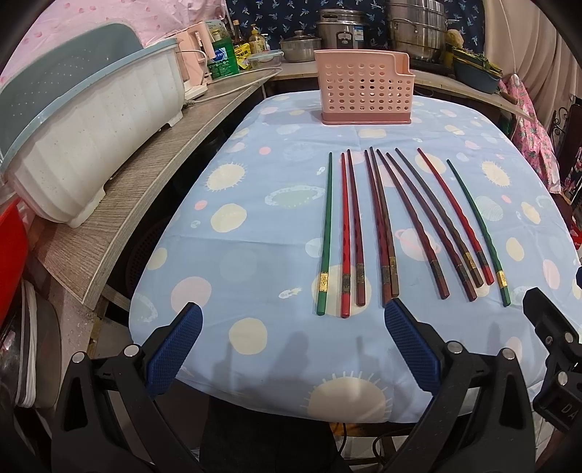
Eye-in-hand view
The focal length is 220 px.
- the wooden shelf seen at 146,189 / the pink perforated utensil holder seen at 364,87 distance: 15.1 inches
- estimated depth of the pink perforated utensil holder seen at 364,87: 12.6 inches
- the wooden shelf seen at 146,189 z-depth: 9.3 inches
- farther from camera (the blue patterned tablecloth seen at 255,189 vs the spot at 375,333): the blue patterned tablecloth seen at 255,189
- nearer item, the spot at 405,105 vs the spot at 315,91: the spot at 405,105
